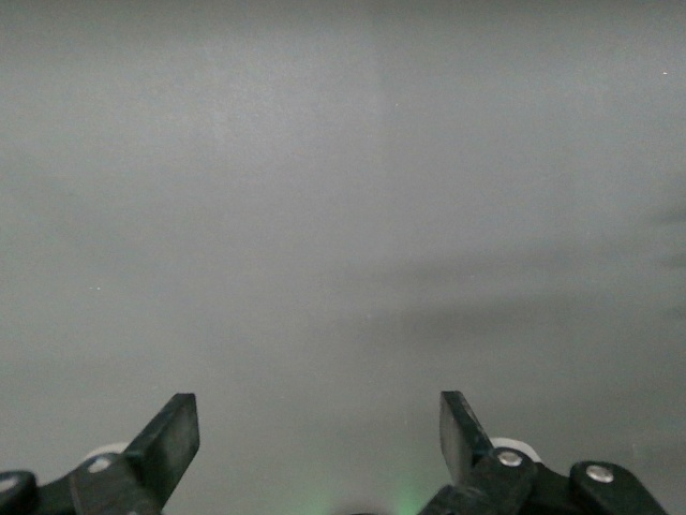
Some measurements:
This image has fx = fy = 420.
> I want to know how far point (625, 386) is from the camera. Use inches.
It's 24.6 in away.
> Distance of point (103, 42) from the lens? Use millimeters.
I'd estimate 522 mm.
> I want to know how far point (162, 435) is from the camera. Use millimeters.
Looks like 123 mm.
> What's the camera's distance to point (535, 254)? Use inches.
Estimated at 22.9 in.
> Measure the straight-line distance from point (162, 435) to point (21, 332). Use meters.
Straight line: 0.645 m.
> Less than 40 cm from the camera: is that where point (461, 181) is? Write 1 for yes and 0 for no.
0
